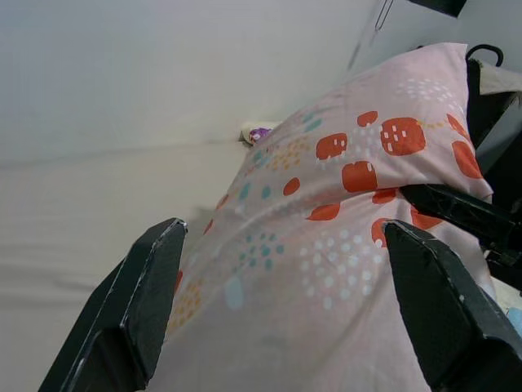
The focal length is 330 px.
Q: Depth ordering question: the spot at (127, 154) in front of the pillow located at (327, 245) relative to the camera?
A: no
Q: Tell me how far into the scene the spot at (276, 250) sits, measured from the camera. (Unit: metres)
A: roughly 0.228m
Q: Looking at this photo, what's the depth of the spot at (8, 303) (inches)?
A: roughly 20.3in
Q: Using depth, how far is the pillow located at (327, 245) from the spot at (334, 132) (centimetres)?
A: roughly 12.2cm
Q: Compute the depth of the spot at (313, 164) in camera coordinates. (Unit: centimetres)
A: roughly 28.1cm
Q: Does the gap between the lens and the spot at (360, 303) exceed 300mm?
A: no
